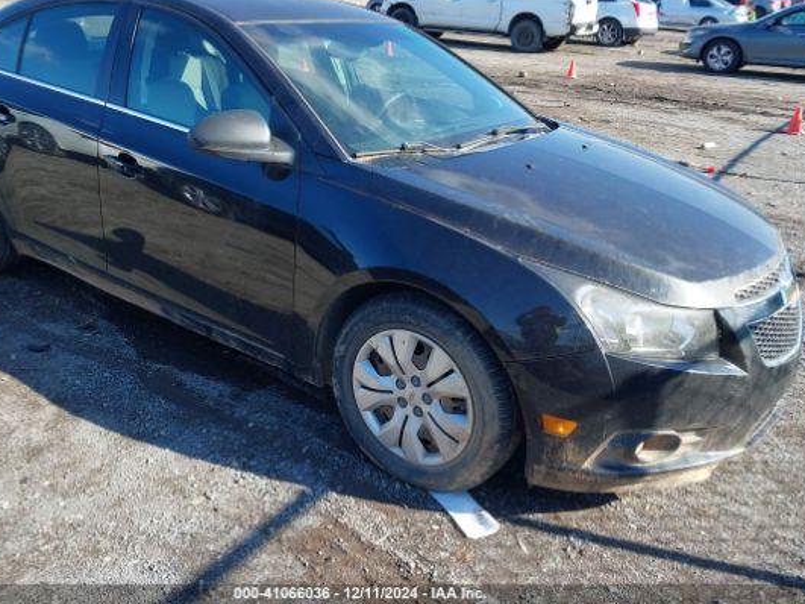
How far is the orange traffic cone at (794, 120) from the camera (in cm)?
1025.0
